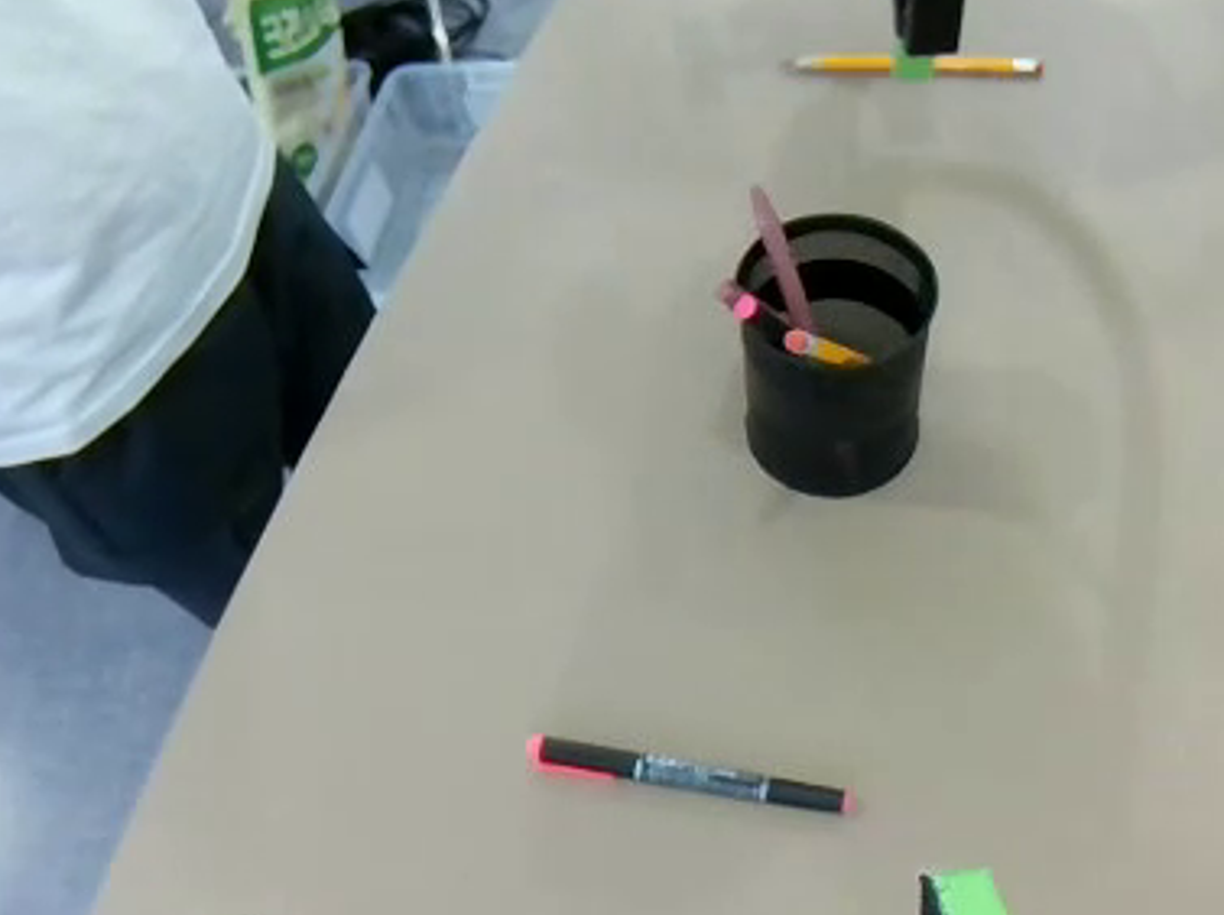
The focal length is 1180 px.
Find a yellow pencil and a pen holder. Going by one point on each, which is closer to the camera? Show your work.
Yellow pencil: at (991, 73), depth ≈ 63.6 cm
Pen holder: at (832, 429), depth ≈ 48.6 cm
Compare the depths: 48.6 < 63.6
Closer to the camera: pen holder
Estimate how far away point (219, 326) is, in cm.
79.3
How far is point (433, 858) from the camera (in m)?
0.489
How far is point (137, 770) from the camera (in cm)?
161.2
